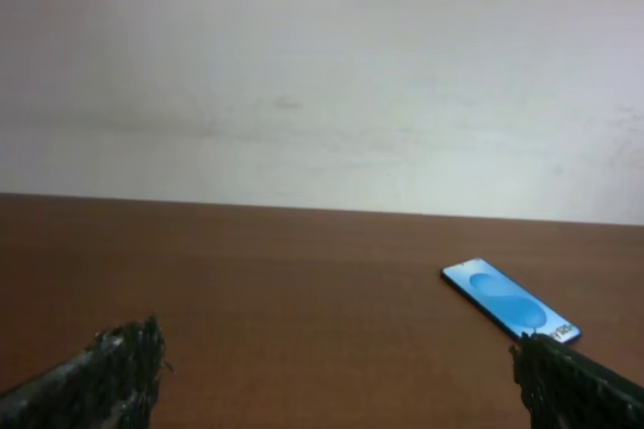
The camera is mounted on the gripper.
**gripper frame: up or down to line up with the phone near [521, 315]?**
You'd move down.

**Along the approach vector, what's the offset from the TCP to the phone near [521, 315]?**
About 27.8 centimetres along the axis.

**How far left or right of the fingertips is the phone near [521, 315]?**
About 20.2 centimetres to the right, I think.

